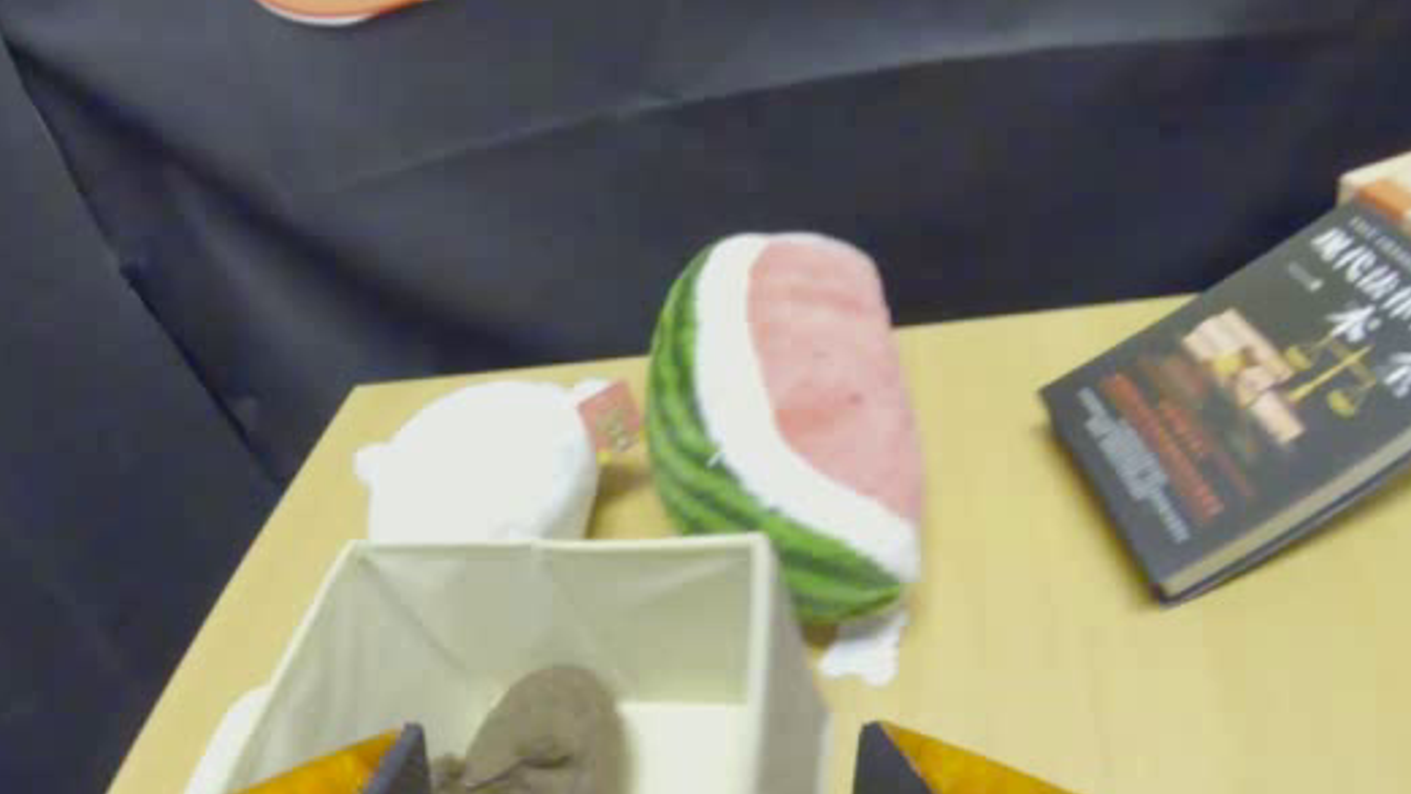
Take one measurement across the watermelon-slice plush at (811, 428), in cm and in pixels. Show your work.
Physical size: about 13.6 cm
Edges: (648, 428), (914, 428)
Size in the image = 914 - 648 = 266 px
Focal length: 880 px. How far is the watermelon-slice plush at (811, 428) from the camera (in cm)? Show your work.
Depth = focal length * physical size / size in the image = 880 * 13.6 / 266 = 45.0 cm
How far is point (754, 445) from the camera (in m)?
0.410
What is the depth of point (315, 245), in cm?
80.8
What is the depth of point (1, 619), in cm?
67.7
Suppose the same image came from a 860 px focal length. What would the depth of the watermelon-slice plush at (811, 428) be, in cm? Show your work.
Depth = focal length * physical size / size in the image = 860 * 13.6 / 266 = 44.0 cm
